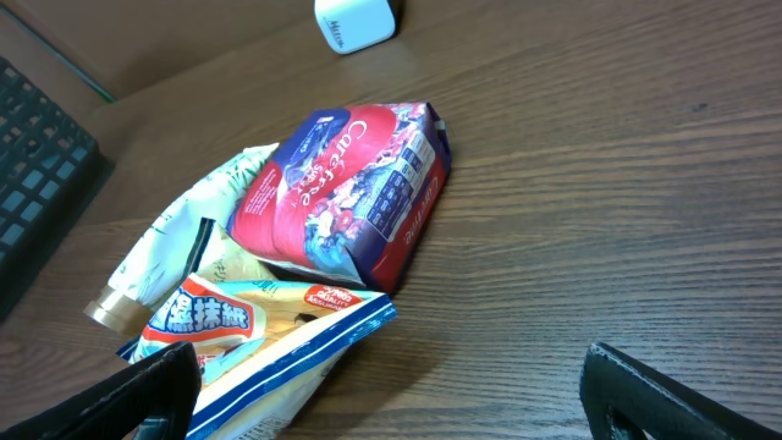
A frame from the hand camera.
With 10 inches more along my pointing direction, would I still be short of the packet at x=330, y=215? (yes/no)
no
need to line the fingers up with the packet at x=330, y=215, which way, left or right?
It's left for the packet at x=330, y=215.
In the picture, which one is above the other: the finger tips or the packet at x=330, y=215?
In the picture, the packet at x=330, y=215 is above the finger tips.
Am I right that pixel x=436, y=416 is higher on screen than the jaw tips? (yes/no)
No.
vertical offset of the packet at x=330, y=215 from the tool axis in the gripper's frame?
Move the gripper 1.0 inches down.
